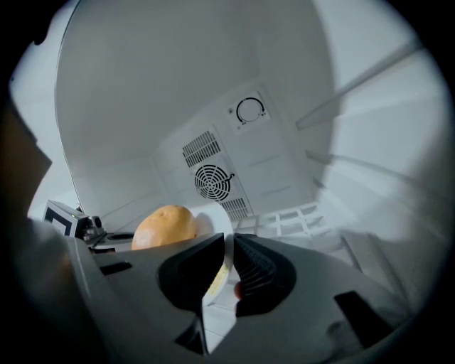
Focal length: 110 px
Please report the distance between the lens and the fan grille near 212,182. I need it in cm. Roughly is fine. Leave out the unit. 21
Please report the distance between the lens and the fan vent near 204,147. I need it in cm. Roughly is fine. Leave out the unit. 20
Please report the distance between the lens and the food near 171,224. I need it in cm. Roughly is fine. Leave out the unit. 11
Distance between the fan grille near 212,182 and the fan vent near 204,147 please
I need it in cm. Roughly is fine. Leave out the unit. 7
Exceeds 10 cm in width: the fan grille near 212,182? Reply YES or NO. NO
